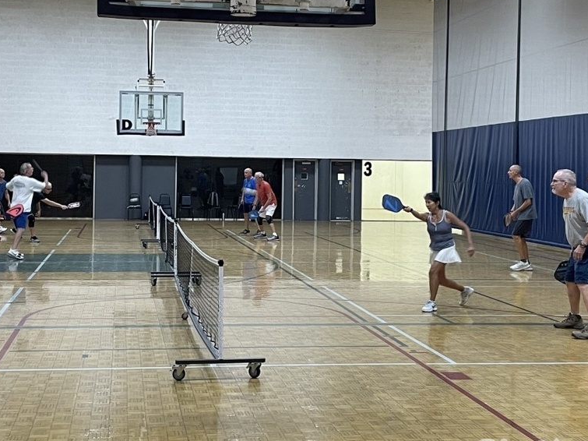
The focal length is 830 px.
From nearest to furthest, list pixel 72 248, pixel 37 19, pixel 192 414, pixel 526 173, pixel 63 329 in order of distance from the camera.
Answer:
pixel 192 414 < pixel 63 329 < pixel 72 248 < pixel 526 173 < pixel 37 19

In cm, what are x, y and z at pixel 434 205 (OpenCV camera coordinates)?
(190, -21, 1123)

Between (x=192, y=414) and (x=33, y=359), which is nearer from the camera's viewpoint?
(x=192, y=414)

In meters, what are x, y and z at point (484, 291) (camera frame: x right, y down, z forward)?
(3.06, 1.14, 13.42)

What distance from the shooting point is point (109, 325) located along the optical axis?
9.94 meters

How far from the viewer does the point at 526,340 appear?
372 inches

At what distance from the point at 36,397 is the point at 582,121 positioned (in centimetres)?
1720

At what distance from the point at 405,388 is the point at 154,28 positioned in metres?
23.9

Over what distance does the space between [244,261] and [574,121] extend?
9553 mm

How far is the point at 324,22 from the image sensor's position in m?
9.59

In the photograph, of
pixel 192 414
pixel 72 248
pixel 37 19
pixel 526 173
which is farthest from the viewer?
pixel 37 19

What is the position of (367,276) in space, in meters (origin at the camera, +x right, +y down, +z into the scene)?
(1.32, 1.02, 15.09)

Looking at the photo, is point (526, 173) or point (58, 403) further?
point (526, 173)

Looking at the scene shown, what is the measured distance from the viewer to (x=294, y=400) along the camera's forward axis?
6823 mm

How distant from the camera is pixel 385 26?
31979mm

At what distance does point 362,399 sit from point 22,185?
489 inches

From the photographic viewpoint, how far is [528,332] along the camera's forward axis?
9969 millimetres

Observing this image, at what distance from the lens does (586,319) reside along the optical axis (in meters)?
10.9

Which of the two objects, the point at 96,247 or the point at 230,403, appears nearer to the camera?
the point at 230,403

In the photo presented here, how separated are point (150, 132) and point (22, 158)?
5277 mm

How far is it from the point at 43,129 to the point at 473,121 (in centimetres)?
1525

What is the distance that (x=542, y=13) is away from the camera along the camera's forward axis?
22.8 metres

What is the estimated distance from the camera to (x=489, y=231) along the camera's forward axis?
87.7 feet
